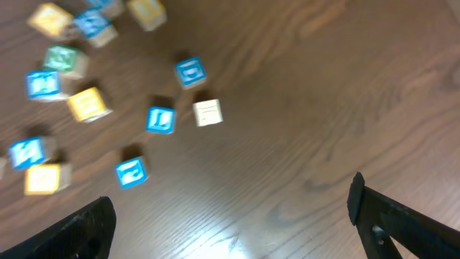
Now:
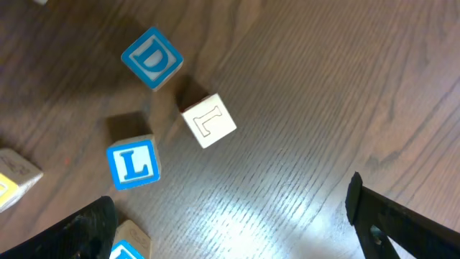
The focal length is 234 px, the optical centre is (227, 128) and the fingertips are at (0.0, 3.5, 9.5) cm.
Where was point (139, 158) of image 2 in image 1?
[165, 117]
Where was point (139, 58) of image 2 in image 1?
[184, 68]
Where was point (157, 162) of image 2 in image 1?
[173, 123]
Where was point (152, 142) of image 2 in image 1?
[174, 112]
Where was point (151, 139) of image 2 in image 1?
[174, 111]
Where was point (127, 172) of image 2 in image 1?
[156, 122]
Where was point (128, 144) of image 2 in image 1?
[162, 108]
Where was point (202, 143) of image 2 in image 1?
[199, 123]
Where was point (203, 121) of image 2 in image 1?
[203, 111]
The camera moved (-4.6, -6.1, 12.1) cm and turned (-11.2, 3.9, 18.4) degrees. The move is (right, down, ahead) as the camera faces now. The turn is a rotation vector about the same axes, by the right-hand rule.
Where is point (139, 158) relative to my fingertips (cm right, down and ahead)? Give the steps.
In image 1: (165, 117)
Lens distortion: small
Corrected for the turn = (165, 117) rotated by (11.2, -3.9, -18.4) degrees = (139, 94)
Disparity in y = 94 - 158 = -64 px
Pixels from centre = 94 - 128 = -34 px
Depth = (focal length · move down - pixels from centre · move ahead) / disparity = (234 · (-6.1) - (-34) · 12.1) / (-64) = (-1427.4 - (-411.4)) / (-64) = -1016 / (-64) = 15.9 cm
Right of the camera = (x - centre x) · depth / focal length = (139 - 227) · 15.9 / 234 = -6.0 cm
Down from the camera = (y - centre y) · depth / focal length = (158 - 128) · 15.9 / 234 = 2.0 cm
From the fingertips = (right, down, depth) - fingertips = (-6.0, 2.0, 15.9) - (0.0, 3.5, 9.5) = (-6.0, -1.5, 6.4) cm
If I closed now, would that point be between the fingertips? no
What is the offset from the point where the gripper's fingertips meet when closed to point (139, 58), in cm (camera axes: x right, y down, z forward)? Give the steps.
In image 1: (184, 68)
Lens distortion: small
Corrected for the turn = (184, 68) rotated by (11.2, -3.9, -18.4) degrees = (138, 37)
Disparity in y = 37 - 58 = -21 px
Pixels from centre = 37 - 128 = -91 px
Depth = (focal length · move down - pixels from centre · move ahead) / disparity = (234 · (-6.1) - (-91) · 12.1) / (-21) = (-1427.4 - (-1101.1)) / (-21) = -326.3 / (-21) = 15.5 cm
Right of the camera = (x - centre x) · depth / focal length = (139 - 227) · 15.5 / 234 = -5.8 cm
Down from the camera = (y - centre y) · depth / focal length = (58 - 128) · 15.5 / 234 = -4.6 cm
From the fingertips = (right, down, depth) - fingertips = (-5.8, -4.6, 15.5) - (0.0, 3.5, 9.5) = (-5.8, -8.1, 6.0) cm
If I closed now, would that point be between the fingertips? no
